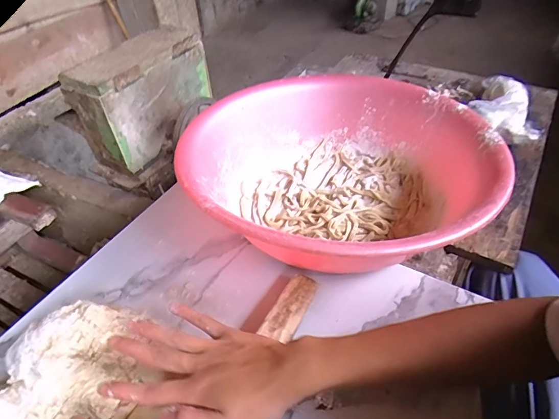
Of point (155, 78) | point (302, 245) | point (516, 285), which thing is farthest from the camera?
point (155, 78)

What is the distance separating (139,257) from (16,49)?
131.2 centimetres

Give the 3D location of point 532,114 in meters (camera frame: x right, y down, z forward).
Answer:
(0.468, -0.175, 0.711)

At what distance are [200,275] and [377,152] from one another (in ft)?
1.205

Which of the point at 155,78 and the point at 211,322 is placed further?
the point at 155,78

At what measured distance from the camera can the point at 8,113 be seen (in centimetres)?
135.8

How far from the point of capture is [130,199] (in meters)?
0.949

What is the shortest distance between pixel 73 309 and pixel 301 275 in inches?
10.32

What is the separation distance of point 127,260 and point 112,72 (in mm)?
507

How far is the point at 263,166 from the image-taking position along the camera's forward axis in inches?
25.23

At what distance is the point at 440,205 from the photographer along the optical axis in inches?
21.66

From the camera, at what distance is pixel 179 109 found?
1014 millimetres

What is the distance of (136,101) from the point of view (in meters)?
0.896

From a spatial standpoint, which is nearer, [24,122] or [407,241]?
[407,241]

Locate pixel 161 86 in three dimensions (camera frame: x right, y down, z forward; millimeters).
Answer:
(-290, -304, 946)

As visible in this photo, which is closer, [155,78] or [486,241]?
[486,241]

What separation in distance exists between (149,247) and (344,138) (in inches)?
14.91

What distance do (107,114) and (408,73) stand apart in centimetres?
68.4

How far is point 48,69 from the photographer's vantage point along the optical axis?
4.964ft

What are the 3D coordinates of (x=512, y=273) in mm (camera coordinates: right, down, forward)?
(304, 83, 500)

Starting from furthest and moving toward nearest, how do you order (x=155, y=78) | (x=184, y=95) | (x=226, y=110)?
(x=184, y=95) → (x=155, y=78) → (x=226, y=110)

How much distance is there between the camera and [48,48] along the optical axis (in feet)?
4.894

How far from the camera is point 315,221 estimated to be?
524mm
